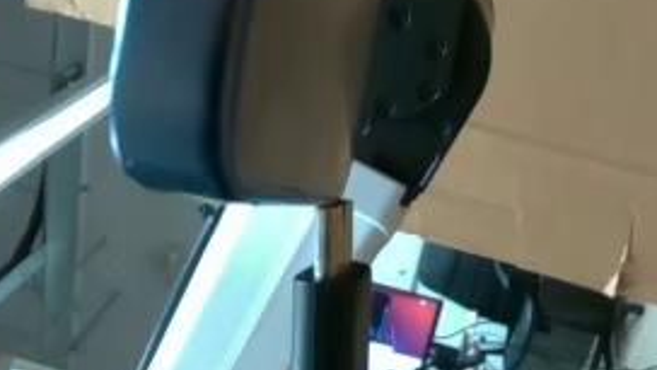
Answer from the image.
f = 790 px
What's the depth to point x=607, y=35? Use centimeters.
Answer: 77 cm
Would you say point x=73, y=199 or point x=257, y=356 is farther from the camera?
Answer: point x=73, y=199
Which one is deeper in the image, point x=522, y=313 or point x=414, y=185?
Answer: point x=522, y=313
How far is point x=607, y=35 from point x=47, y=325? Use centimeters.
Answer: 366 cm
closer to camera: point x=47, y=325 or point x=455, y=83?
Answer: point x=455, y=83
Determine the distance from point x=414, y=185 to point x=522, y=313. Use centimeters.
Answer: 333 cm
